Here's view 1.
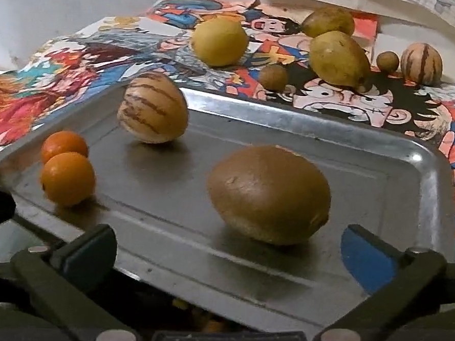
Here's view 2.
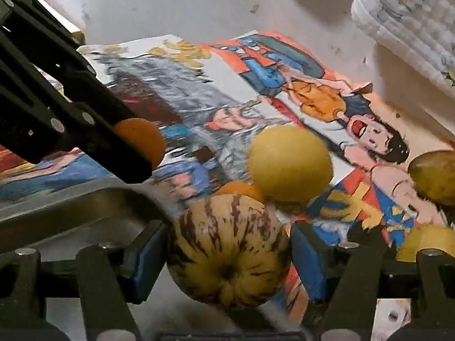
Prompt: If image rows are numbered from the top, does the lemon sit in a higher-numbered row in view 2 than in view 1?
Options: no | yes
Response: yes

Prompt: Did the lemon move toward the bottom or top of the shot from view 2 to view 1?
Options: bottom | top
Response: top

